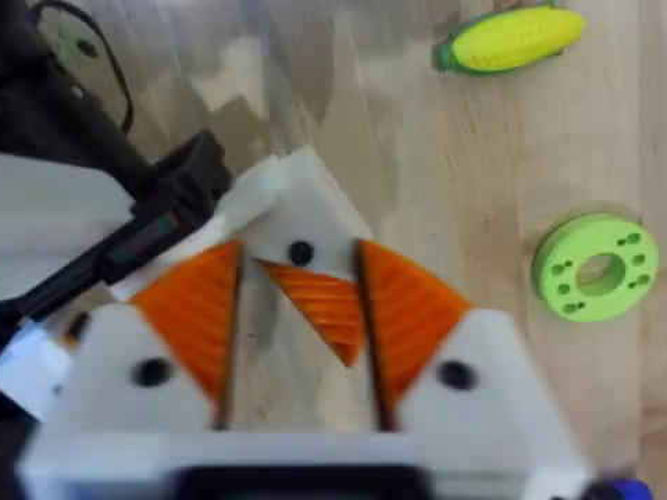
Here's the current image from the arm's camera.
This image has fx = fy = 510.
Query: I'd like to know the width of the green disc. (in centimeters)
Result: 8.5 cm
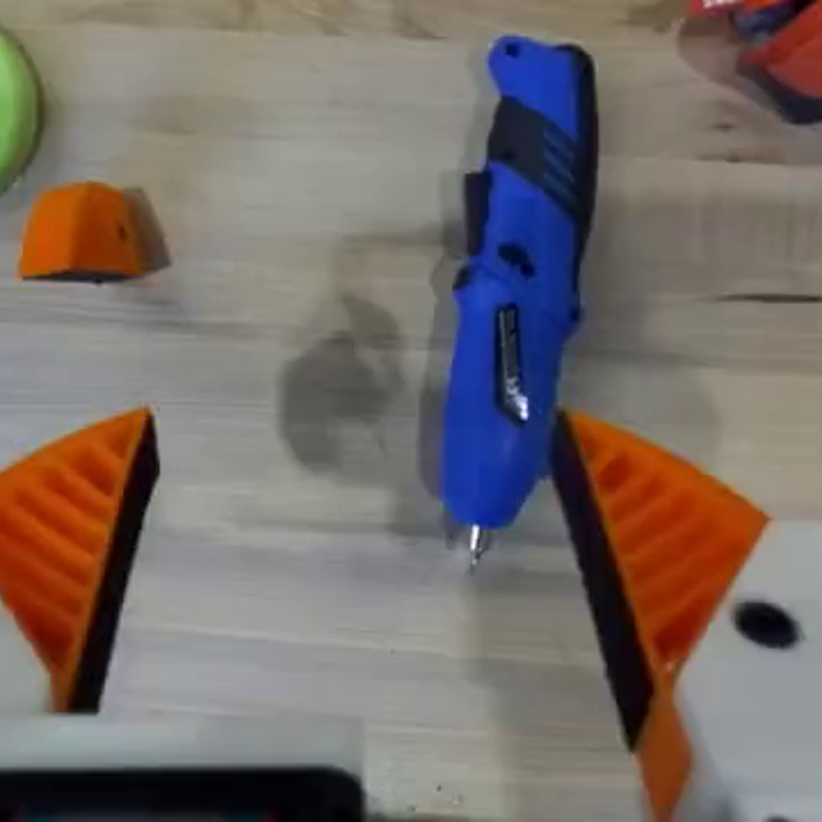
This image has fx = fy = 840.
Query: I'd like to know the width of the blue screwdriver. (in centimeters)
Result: 5.1 cm
